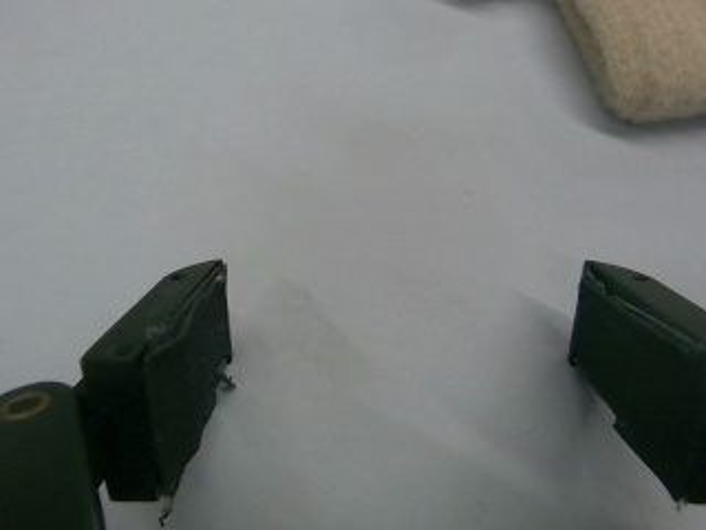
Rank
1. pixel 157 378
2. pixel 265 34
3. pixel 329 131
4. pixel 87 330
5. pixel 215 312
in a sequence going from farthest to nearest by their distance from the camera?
pixel 265 34, pixel 329 131, pixel 87 330, pixel 215 312, pixel 157 378

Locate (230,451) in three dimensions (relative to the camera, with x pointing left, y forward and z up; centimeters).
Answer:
(2.5, 9.7, -3.8)

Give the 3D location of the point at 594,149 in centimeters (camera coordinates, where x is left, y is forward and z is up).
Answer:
(-6.8, 13.2, 3.2)

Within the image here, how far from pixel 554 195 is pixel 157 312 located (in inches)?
3.98

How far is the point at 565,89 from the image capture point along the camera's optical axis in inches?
5.64

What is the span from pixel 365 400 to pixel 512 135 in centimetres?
8.5

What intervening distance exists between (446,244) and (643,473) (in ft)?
0.208

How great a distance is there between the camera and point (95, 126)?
138 mm

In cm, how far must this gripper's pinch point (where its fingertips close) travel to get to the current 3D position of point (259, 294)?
3.3

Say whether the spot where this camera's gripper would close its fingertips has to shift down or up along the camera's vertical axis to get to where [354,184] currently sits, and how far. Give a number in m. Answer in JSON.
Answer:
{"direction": "up", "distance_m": 0.028}

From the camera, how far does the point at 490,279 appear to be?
0.374 feet

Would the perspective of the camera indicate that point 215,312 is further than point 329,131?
No

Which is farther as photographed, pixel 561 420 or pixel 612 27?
pixel 612 27

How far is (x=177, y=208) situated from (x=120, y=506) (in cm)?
7.1

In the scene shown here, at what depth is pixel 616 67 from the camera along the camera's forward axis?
0.415 ft

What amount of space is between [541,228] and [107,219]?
11.1cm

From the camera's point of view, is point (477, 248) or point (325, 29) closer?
point (477, 248)

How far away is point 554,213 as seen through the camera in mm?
122

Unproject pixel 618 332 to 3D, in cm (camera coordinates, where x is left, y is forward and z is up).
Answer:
(-4.3, 7.6, -1.1)

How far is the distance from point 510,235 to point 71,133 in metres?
0.125

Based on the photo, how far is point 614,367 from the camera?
0.255 ft

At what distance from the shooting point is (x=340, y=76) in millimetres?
147

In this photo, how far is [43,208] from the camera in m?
0.125

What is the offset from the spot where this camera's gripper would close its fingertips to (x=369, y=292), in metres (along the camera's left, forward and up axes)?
(0.007, 0.001, 0.000)

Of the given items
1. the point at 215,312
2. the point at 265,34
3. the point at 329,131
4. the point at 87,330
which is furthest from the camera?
the point at 265,34

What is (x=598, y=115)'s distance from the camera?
13.8 cm

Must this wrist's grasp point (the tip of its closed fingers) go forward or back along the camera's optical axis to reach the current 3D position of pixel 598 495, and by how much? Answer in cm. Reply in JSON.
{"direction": "back", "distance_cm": 2.0}
